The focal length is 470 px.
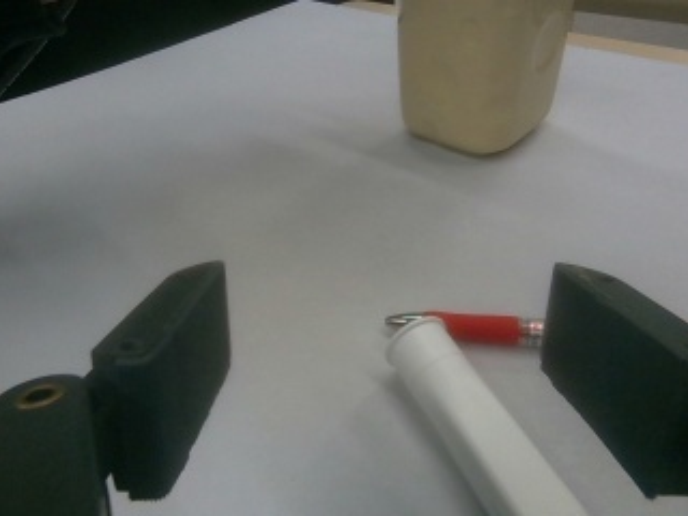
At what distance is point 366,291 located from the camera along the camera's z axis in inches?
8.87

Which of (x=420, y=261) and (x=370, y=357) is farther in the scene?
(x=420, y=261)

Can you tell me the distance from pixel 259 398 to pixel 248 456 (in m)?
0.024

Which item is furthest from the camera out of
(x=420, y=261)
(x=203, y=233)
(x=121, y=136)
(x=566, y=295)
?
(x=121, y=136)

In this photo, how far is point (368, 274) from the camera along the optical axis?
0.769ft

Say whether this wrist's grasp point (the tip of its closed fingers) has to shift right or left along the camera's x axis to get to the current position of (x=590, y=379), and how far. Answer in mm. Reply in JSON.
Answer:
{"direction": "right", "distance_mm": 37}

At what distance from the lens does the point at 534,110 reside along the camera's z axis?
0.979ft

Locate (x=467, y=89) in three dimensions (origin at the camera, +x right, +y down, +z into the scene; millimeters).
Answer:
(73, -100, 276)

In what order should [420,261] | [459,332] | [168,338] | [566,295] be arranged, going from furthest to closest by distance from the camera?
[420,261] → [459,332] → [566,295] → [168,338]

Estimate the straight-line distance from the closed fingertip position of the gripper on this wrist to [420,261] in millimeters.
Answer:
128

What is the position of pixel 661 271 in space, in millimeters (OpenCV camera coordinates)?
(148, 7, 217)

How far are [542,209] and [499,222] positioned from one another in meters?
0.027

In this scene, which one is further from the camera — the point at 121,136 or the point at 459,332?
the point at 121,136

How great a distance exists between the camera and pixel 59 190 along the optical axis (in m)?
0.322

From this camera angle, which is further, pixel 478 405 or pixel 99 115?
pixel 99 115

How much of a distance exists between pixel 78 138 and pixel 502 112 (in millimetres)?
328

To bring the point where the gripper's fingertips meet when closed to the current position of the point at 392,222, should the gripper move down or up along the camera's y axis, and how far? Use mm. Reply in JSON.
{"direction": "up", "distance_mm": 26}

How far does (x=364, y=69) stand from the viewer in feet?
1.423

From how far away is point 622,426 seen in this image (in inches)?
3.13

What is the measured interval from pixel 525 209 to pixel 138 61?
17.57 inches

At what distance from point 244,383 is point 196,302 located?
12.3 cm

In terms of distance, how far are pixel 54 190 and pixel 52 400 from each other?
0.315 m

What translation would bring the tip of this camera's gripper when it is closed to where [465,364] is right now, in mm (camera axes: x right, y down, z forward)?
(34, 31, 51)

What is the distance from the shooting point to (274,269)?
0.243 metres

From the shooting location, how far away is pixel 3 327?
229 millimetres

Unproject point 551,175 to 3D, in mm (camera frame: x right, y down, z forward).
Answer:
(126, -50, 283)

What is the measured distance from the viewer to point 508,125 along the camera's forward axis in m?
0.284
